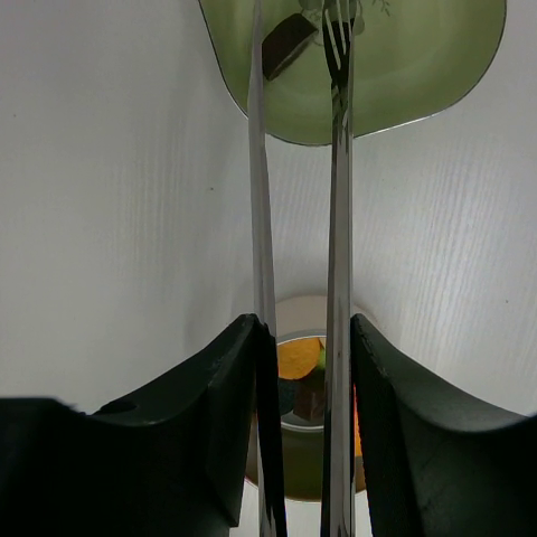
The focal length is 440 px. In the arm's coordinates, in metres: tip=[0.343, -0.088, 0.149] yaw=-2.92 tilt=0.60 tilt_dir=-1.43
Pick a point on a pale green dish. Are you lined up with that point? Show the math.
Pale green dish: at (423, 50)
Spot straight below the gripper: (292, 242)
Error right in the picture ~ 0.073 m
Error up in the picture ~ 0.110 m
Picture right, in the arm's axes = (cos(yaw), sin(yaw)) = (cos(-2.92), sin(-2.92)) = (-0.976, -0.220)
Picture up, in the arm's axes = (-sin(yaw), cos(yaw)) = (0.220, -0.976)
Move = error right * picture right + error up * picture up = 0.073 * (-0.976, -0.220) + 0.110 * (0.220, -0.976) = (-0.047, -0.123) m
Target = tip + move = (0.343, -0.088) + (-0.047, -0.123) = (0.296, -0.211) m
Length of the move = sqrt((-0.047)**2 + (-0.123)**2) = 0.132 m
Lined up (within 0.02 m)? 0.132 >= 0.02, so no
